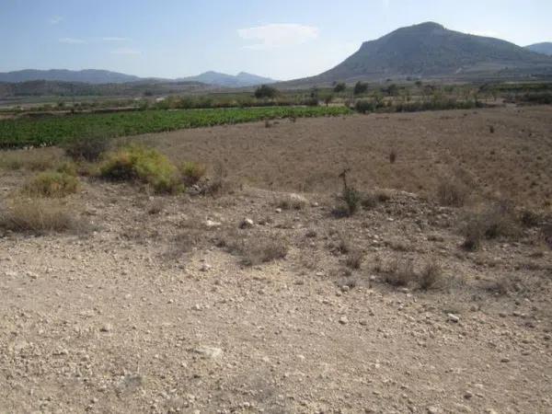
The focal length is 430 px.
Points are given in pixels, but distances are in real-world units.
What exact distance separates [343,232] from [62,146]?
14445 mm

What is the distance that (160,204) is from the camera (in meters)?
9.22

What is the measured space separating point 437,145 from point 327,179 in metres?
15.6

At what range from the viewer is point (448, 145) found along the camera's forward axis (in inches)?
1262

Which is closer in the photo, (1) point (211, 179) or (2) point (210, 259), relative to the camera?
(2) point (210, 259)

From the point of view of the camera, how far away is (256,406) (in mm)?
3408

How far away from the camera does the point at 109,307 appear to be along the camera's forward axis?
194 inches

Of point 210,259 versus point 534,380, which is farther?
point 210,259

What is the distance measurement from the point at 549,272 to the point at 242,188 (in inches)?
286

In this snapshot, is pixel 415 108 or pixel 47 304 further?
pixel 415 108

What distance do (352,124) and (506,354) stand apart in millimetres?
49145

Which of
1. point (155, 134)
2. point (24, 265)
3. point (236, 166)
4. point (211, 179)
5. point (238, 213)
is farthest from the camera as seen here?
point (155, 134)

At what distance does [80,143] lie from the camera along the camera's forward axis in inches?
606

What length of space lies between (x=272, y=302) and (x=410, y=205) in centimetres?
546

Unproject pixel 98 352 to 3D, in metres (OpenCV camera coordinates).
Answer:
(-1.69, 1.39, 4.05)

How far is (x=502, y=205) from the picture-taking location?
8.76m

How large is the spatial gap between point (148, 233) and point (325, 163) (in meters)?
19.8

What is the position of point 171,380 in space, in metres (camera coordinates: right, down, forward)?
(-0.91, 1.51, 3.70)

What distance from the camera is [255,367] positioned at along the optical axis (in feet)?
12.8

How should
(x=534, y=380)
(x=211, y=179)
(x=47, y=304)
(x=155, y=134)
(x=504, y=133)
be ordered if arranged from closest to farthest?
1. (x=534, y=380)
2. (x=47, y=304)
3. (x=211, y=179)
4. (x=504, y=133)
5. (x=155, y=134)

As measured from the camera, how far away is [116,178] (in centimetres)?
1203

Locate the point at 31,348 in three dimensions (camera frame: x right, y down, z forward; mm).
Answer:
(-2361, 1365, 4109)

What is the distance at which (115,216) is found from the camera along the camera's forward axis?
28.2 feet
